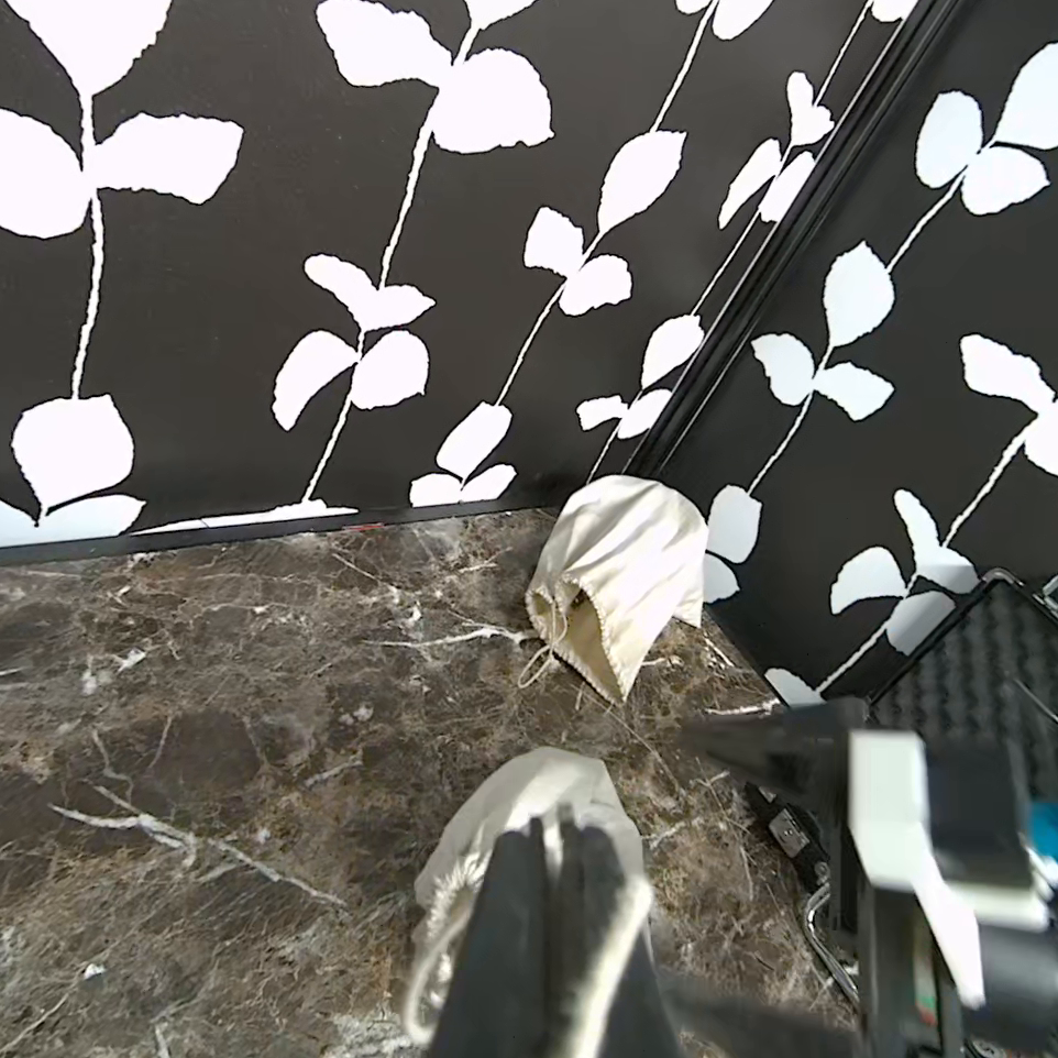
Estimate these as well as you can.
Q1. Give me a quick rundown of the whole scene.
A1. Two cream drawstring pouches are on a brown marbled surface, one near the corner and one down by the gripper fingers. Dark panels with a white leaf-and-vine pattern stand behind and to the right. At the right edge there's a second gripper-like device and an open case with bumpy dark foam.

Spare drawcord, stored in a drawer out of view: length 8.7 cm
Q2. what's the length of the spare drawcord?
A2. The spare drawcord is 8.7 cm long.

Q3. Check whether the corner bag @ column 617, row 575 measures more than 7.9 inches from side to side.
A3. No.

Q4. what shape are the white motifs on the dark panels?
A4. They're leaf shapes, mostly rounded or pointed ovals, on thin stems.

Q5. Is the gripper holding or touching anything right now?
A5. The dark fingers at the bottom are right over the nearer cream drawstring pouch and look to be at it, but a firm grip isn't clear.

